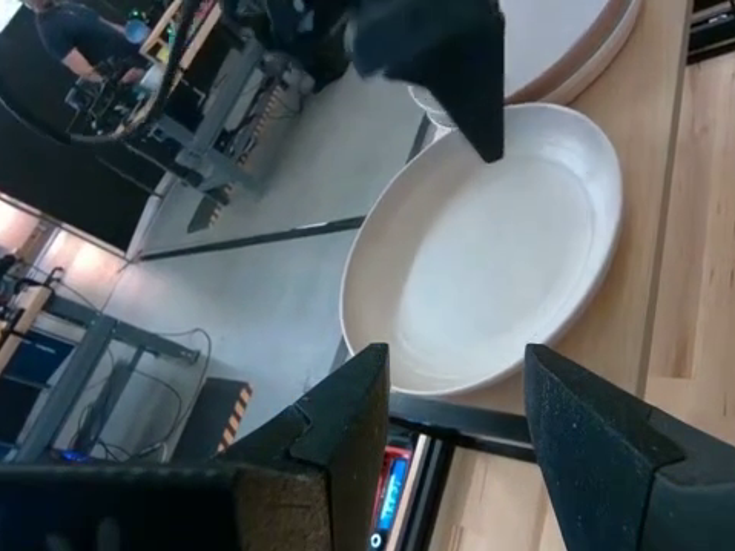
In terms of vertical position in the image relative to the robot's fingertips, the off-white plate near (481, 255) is further up.
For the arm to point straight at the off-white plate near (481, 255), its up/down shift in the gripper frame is 39 millimetres down.
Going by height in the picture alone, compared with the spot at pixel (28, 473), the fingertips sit higher.
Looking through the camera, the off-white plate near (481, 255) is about 322 millimetres away.
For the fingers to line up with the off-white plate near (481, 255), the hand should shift 30 millimetres to the right.
